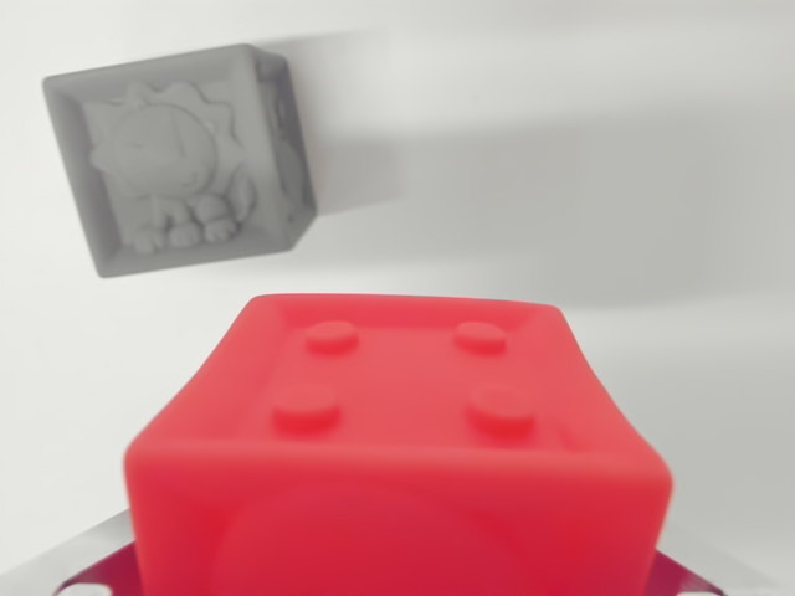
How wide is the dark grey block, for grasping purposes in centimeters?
7.0
